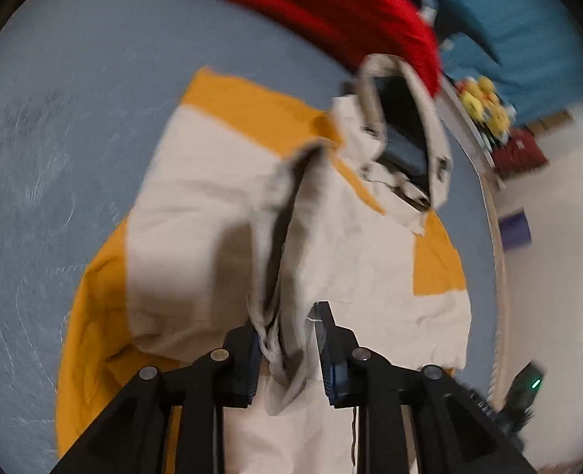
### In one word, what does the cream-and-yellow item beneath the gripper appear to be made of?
Fabric

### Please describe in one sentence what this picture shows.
A black gripper is positioned over a cream-and-yellow garment lying on a grey-blue surface, with part of the fabric bunched up between its fingers and other colourful items in the blurred background.

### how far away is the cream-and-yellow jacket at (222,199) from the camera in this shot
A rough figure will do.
183 mm

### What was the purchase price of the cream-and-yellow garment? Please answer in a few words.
The photo cannot show that.

